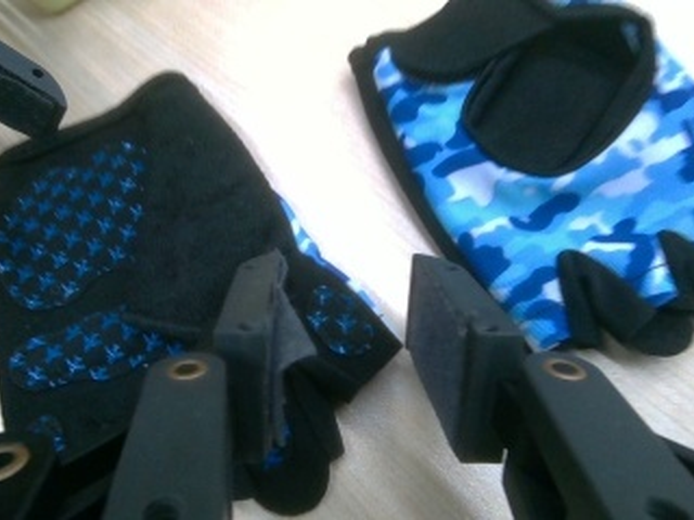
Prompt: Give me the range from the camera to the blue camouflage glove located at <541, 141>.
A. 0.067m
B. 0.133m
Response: B.

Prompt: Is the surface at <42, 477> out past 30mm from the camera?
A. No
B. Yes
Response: B.

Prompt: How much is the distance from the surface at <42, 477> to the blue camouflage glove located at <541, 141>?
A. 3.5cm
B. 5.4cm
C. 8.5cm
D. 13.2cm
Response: D.

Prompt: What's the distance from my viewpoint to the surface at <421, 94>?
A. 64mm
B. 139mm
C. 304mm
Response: B.

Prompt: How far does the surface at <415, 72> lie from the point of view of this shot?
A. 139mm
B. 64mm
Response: A.

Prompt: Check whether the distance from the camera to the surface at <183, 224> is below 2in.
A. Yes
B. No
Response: B.

